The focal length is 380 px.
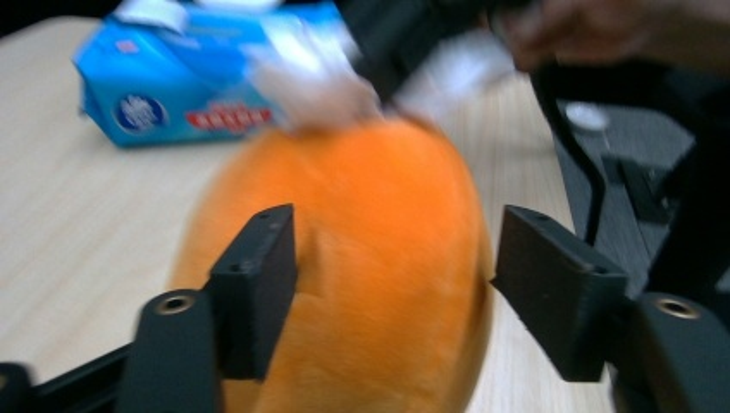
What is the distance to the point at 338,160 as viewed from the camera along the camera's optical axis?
12.1 centimetres

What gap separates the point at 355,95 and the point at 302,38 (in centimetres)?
2.4

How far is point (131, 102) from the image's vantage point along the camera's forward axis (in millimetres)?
259

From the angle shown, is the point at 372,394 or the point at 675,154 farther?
the point at 675,154

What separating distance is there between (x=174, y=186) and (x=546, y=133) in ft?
0.969

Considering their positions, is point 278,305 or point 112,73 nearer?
point 278,305

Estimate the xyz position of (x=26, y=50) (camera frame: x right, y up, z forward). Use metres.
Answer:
(-0.376, 0.173, 0.413)

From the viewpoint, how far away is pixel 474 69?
0.136 metres

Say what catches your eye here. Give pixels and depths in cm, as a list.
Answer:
- orange plush toy (362, 277): 10.0 cm

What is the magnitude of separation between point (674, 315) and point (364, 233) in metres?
0.070

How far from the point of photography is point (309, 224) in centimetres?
11.1

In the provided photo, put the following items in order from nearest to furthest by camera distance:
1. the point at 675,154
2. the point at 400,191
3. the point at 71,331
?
the point at 400,191 < the point at 71,331 < the point at 675,154

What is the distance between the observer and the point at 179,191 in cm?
25.7

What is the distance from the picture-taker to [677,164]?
46.67 inches

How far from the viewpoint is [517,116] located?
332 millimetres

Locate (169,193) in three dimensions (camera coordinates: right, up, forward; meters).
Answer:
(-0.134, 0.009, 0.256)

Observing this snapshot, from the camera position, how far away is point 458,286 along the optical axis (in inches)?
4.14

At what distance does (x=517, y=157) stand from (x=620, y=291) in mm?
240
